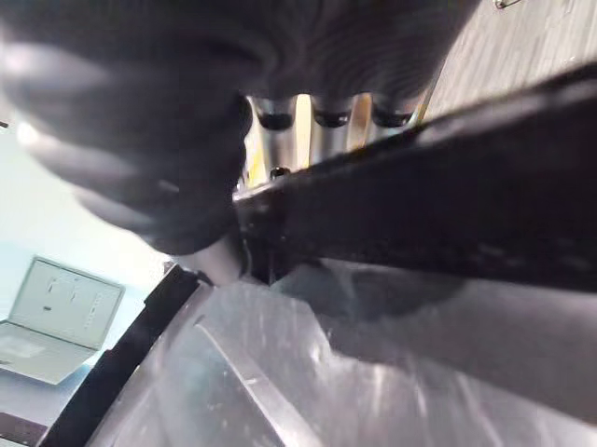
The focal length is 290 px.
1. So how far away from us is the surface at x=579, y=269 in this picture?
Around 66 millimetres.
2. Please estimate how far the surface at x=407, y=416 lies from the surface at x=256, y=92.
About 97 millimetres.
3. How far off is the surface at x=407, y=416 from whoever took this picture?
About 85 millimetres.
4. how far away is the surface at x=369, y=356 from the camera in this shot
The surface at x=369, y=356 sits about 99 millimetres away.
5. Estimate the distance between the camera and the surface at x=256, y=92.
I'd say 69 millimetres.
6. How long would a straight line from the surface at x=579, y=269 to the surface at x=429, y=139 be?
roughly 47 millimetres
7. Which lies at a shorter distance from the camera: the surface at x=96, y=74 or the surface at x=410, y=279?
Pretty sure it's the surface at x=96, y=74.
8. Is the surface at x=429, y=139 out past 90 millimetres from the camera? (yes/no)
no
